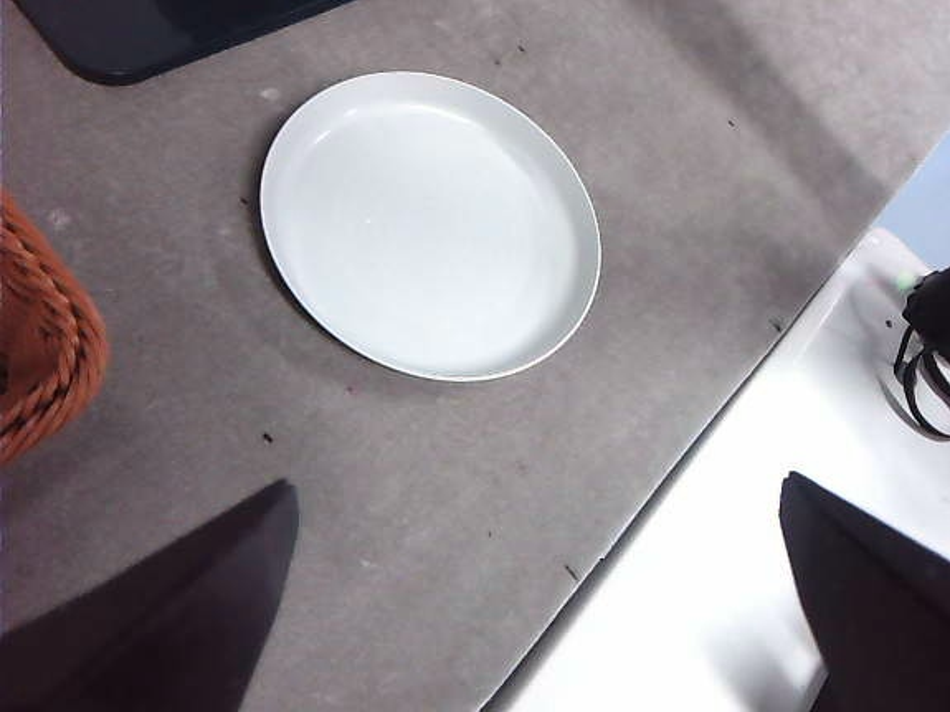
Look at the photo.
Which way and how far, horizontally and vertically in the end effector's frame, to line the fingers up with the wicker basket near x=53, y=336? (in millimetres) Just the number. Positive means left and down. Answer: (+174, +29)
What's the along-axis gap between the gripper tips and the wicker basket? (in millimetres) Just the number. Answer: 143
